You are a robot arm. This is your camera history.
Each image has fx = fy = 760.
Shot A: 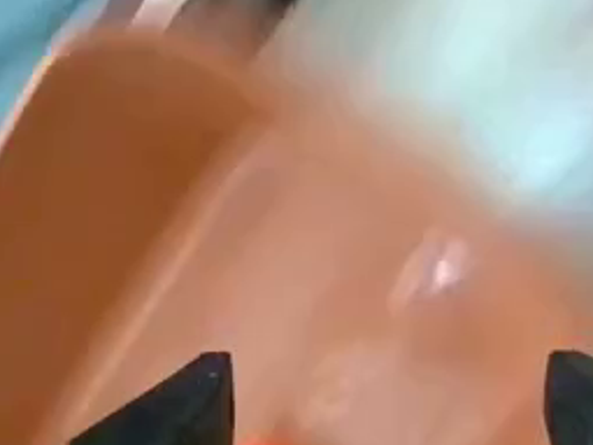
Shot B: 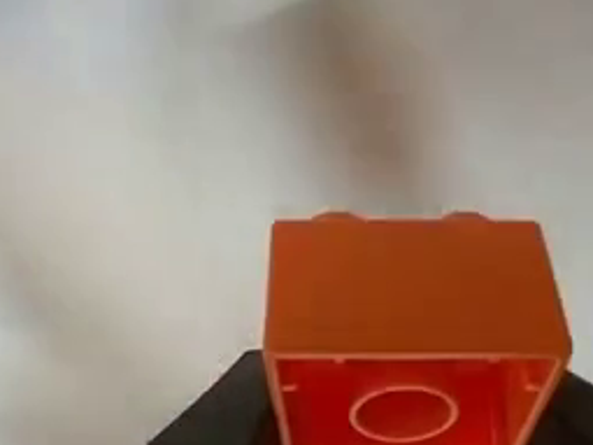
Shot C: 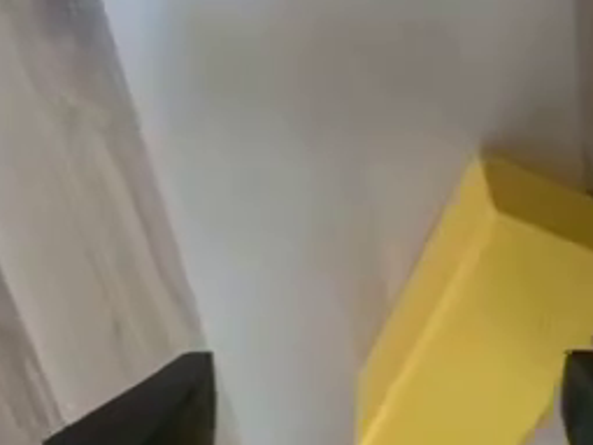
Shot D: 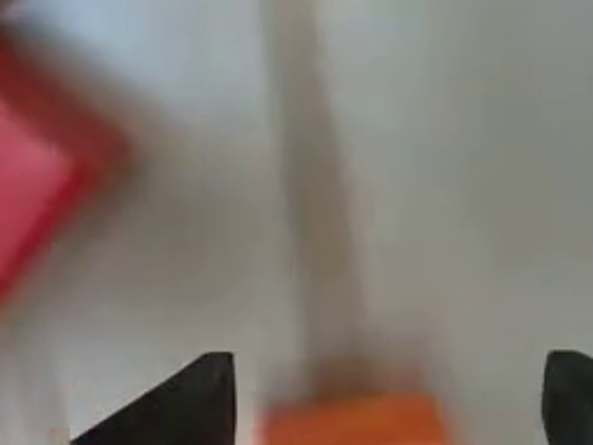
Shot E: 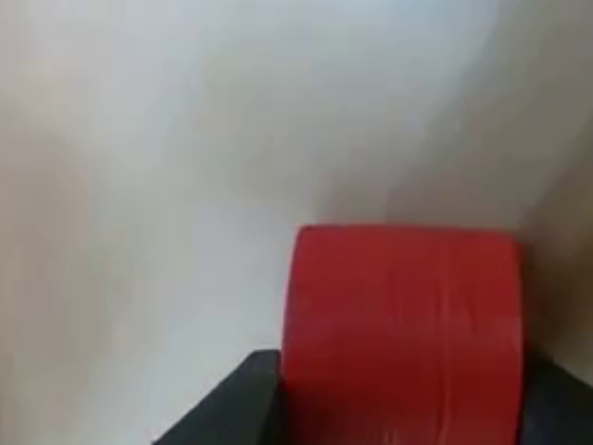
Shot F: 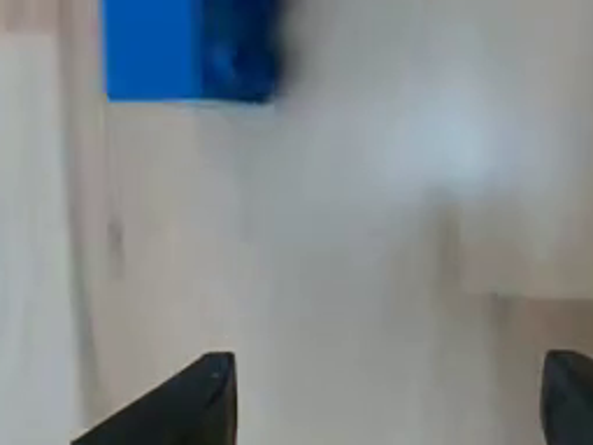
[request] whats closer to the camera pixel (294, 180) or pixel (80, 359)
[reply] pixel (294, 180)
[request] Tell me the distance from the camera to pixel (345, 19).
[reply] about 6.0 in
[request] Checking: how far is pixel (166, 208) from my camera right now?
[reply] about 6.8 in
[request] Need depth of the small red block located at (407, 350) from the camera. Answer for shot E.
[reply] about 3.3 in
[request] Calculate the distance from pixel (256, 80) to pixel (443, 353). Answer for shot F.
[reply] about 2.6 in
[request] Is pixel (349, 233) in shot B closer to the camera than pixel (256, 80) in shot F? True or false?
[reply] true
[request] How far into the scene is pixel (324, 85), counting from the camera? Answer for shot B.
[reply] about 7.2 in
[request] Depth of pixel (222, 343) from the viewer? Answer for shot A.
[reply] about 9.2 in
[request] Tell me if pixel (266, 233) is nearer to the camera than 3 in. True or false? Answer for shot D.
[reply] false
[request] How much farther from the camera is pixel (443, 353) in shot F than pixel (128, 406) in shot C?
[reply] 2.7 in
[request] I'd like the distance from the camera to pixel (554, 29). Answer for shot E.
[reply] about 3.4 in
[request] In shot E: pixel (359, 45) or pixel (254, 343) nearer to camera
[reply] pixel (359, 45)
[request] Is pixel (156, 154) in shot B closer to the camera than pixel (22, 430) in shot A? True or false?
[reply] true
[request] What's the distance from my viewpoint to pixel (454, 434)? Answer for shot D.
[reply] about 5.5 in
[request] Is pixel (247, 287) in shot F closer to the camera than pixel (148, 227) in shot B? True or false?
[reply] true
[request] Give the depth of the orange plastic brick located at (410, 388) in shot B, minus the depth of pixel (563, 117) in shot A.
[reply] -4.8 in
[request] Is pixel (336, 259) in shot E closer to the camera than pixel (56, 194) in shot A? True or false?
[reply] true
